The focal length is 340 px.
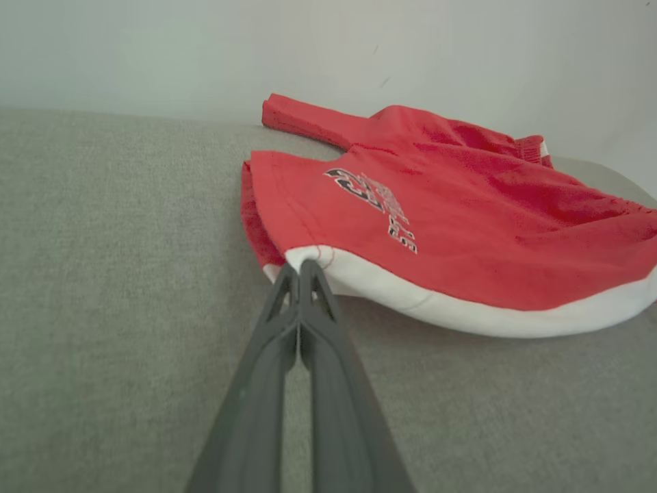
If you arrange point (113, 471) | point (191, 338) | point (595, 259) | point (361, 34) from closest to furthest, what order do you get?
point (113, 471)
point (191, 338)
point (595, 259)
point (361, 34)

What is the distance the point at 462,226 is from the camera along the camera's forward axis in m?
0.22

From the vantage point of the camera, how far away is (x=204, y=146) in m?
0.22

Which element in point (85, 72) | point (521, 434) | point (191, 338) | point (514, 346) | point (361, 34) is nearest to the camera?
point (191, 338)

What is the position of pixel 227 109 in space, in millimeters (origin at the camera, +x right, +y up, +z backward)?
(-124, 167, -393)

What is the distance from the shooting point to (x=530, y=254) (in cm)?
21.8

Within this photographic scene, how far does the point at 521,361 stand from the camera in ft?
0.59

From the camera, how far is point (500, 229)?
0.788 ft

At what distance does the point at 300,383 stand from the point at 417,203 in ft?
0.48

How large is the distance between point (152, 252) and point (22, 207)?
65 mm

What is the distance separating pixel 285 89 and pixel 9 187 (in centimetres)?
32.3

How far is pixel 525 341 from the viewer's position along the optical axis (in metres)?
0.19

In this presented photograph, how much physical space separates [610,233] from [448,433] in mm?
177

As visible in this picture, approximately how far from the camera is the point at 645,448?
0.17 metres

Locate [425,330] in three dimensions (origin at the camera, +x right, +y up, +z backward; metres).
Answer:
(0.046, -0.041, -0.169)

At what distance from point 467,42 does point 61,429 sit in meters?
0.54

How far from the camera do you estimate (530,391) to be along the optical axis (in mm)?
169

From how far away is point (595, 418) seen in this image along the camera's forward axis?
0.17 meters

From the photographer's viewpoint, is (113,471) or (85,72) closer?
(113,471)

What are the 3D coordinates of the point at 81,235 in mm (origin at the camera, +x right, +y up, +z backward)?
(-111, 5, -138)

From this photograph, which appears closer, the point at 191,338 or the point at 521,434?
the point at 191,338

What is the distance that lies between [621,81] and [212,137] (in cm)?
73.4

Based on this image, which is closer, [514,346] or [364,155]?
[514,346]
